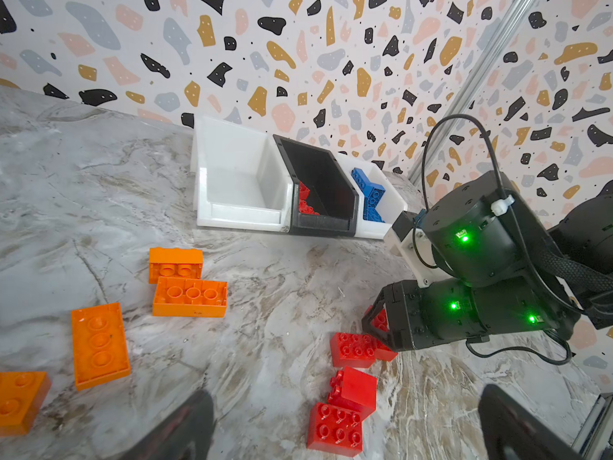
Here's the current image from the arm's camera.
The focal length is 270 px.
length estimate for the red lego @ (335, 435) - 2 inches
